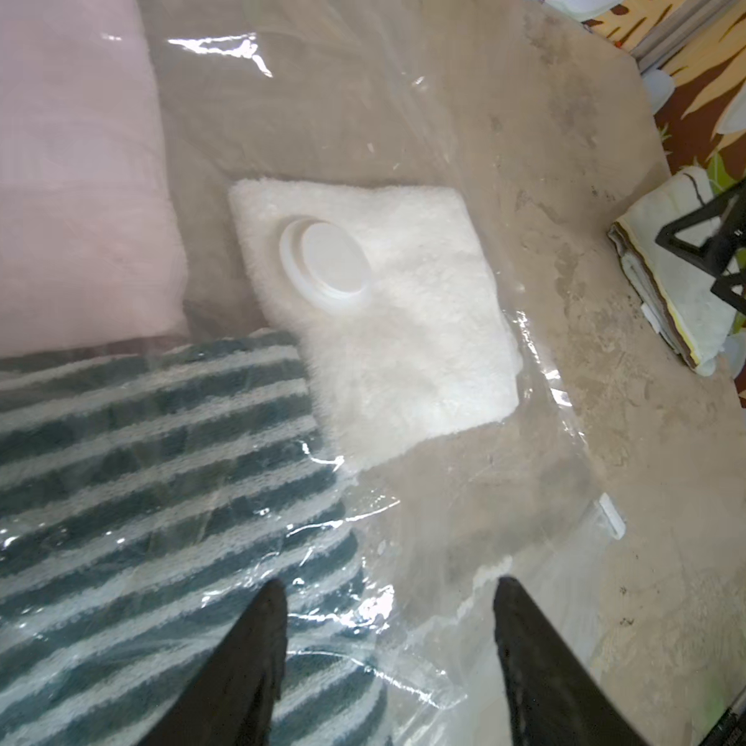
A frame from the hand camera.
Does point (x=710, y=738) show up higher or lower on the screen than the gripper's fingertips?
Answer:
lower
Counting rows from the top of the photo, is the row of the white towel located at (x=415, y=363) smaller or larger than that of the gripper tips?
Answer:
smaller
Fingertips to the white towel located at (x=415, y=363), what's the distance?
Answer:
145 mm
